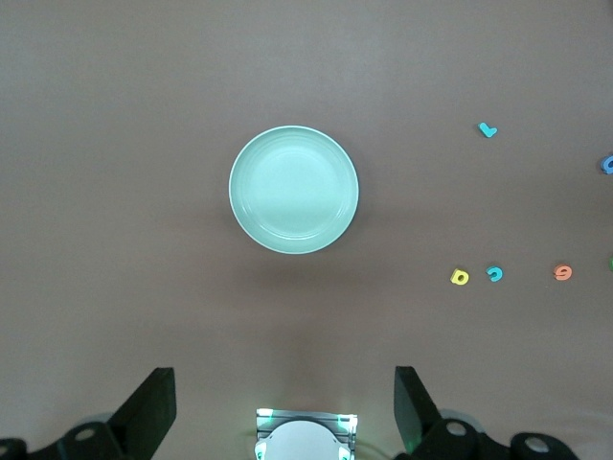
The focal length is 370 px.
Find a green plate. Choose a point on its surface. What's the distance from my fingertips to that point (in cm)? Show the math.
Where the fingertips would meet: at (286, 374), depth ≈ 16.4 cm
Green plate: at (294, 192), depth ≈ 58.7 cm
Forward = object depth - fingertip depth = 58.7 - 16.4 = 42.3 cm
Right of the fingertips ≈ -1.3 cm
Down from the fingertips ≈ -12.9 cm
Total distance = sqrt(forward^2 + right^2 + down^2) = sqrt(42.3^2 + (-1.3)^2 + (-12.9)^2) = 44.2 cm
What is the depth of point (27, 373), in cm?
71.3
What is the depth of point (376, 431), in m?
0.719
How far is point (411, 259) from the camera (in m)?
0.616
